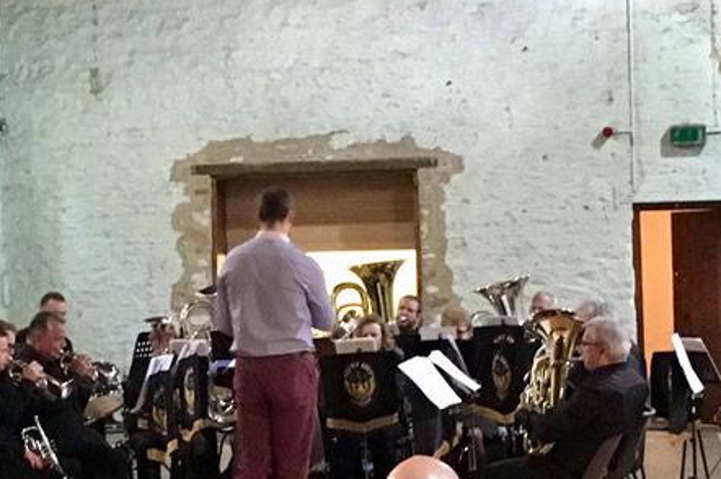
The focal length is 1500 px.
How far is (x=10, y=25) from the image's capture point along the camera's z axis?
12668mm

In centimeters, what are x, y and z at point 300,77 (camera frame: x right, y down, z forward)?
(-49, -133, 1228)

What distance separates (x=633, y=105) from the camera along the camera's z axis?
39.3 ft

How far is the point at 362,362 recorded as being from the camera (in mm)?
6938

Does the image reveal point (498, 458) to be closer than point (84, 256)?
Yes

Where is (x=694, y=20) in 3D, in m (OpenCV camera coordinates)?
(2.65, -1.74, 11.96)

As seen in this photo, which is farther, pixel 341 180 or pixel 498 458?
pixel 341 180

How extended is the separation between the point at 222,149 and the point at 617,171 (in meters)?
3.21

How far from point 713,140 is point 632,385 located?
6.24m

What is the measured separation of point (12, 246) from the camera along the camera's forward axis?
41.5ft

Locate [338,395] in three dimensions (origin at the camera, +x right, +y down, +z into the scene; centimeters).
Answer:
(-10, 72, 700)

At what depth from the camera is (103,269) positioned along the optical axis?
41.0 feet

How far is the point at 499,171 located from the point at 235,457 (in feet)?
20.4

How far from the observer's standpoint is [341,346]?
6.92m

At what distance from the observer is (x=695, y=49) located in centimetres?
1197

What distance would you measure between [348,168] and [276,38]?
4.03 feet

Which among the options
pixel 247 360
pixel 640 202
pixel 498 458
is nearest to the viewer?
pixel 247 360

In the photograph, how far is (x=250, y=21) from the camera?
486 inches

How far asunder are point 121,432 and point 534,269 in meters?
4.59

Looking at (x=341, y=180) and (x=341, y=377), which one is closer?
(x=341, y=377)

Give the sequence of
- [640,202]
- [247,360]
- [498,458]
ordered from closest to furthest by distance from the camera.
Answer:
1. [247,360]
2. [498,458]
3. [640,202]

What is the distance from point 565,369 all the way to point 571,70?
5.48 m

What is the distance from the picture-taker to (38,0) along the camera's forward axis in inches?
495
